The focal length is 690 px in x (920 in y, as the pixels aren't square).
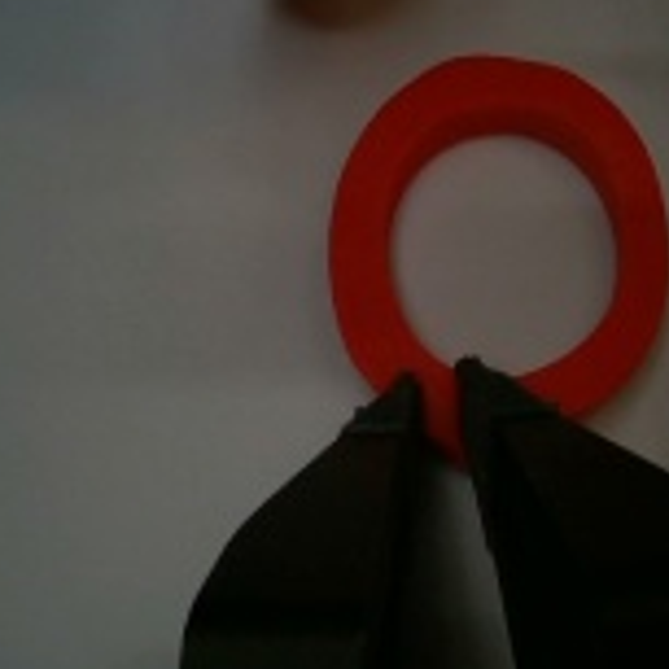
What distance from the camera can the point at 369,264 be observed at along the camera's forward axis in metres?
0.150

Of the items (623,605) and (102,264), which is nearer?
(623,605)

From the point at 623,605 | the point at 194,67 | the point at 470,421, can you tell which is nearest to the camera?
the point at 623,605

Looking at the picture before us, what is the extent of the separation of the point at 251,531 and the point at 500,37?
0.123 meters

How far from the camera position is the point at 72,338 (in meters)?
0.160

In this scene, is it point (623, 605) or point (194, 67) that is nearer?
point (623, 605)

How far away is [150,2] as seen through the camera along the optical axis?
0.188m

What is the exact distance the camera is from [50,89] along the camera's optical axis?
0.601ft

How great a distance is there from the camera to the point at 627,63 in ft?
0.535

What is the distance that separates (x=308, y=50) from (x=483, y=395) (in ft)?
0.289

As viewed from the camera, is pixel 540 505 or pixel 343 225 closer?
pixel 540 505

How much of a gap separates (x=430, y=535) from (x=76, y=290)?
0.298 feet

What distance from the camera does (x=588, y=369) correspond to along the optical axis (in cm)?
13.6

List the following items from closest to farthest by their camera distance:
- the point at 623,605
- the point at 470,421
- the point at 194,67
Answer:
1. the point at 623,605
2. the point at 470,421
3. the point at 194,67

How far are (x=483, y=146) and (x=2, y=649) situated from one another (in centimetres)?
12.9

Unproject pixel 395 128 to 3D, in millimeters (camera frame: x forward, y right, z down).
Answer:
(160, 15, -36)

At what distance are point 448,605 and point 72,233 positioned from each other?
0.353ft

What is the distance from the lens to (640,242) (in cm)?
14.3

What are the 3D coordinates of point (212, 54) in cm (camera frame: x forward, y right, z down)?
(18.0, -3.1, -5.4)

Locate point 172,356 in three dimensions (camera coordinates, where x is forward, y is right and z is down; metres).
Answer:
(0.155, -0.035, 0.003)

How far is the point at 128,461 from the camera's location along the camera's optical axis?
0.490 ft

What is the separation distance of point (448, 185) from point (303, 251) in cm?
3.6

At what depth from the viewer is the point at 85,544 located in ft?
0.477
